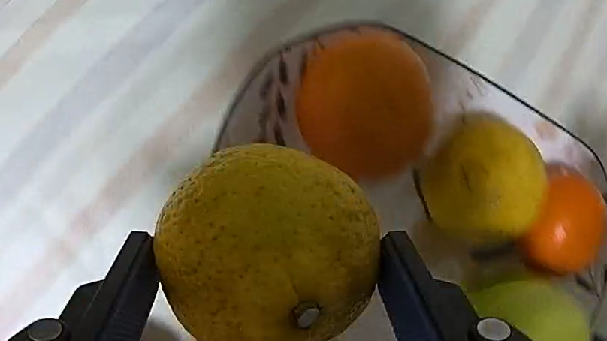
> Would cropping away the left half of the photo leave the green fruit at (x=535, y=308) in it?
yes
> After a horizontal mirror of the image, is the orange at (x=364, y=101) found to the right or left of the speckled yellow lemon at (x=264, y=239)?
left
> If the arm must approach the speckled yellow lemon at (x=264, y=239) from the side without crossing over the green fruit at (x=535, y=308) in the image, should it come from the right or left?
left
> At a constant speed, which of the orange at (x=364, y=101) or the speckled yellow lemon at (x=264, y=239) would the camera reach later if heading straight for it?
the orange
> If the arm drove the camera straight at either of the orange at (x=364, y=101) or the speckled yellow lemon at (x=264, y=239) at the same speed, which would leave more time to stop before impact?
the orange
